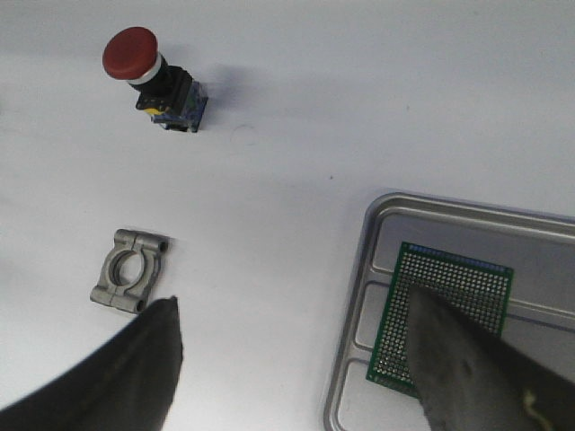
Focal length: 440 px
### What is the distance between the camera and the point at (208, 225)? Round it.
31 centimeters.

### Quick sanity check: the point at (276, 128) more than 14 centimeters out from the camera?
Yes.

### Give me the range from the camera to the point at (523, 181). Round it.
26 centimeters.

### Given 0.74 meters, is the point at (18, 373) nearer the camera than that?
Yes.

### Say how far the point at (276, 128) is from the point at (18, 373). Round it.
25 centimeters.

